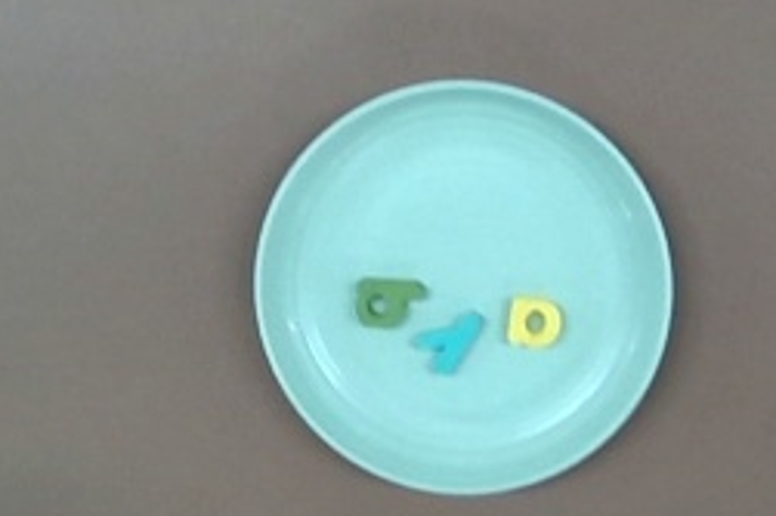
Operator: Does a 90 mm opening suffice to grasp the blue plate located at x=462, y=242 across its width? True or false?
Robot: false
